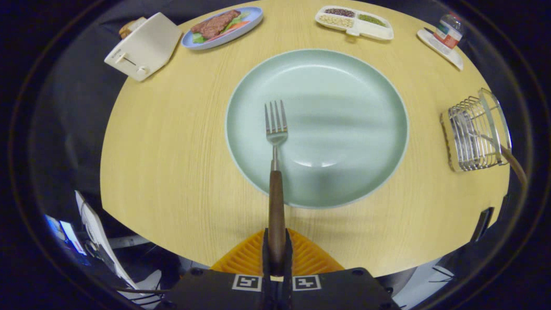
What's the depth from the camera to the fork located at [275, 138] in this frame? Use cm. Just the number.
17.6

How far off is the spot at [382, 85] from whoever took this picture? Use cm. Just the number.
15.1

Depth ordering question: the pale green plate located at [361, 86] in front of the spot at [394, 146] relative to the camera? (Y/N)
N

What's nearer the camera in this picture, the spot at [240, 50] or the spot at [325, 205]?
spot at [325, 205]

